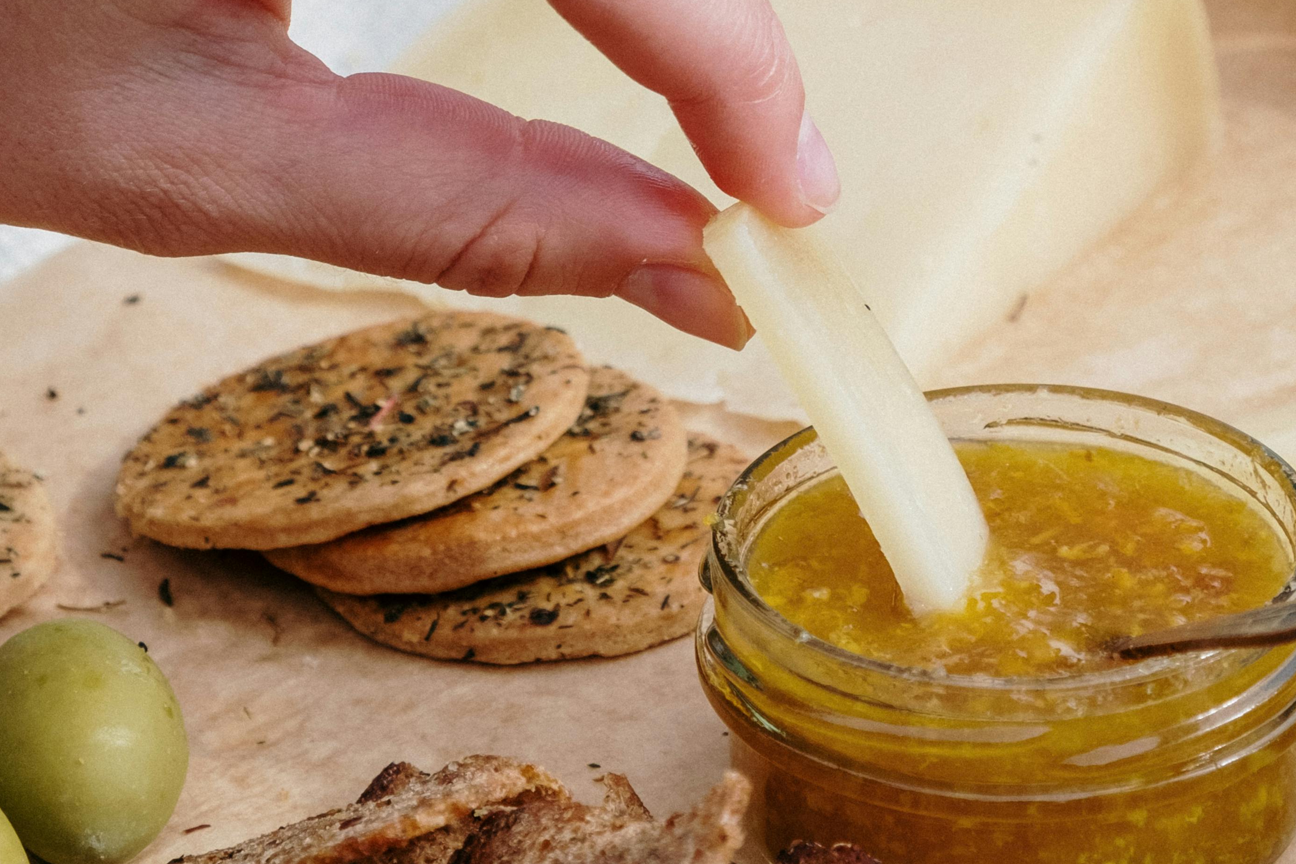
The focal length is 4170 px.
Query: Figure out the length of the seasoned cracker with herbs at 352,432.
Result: Around 6.3 centimeters
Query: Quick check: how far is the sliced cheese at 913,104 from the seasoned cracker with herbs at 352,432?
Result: Around 11.0 centimeters
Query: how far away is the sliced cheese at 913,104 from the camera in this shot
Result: Around 60.9 centimeters
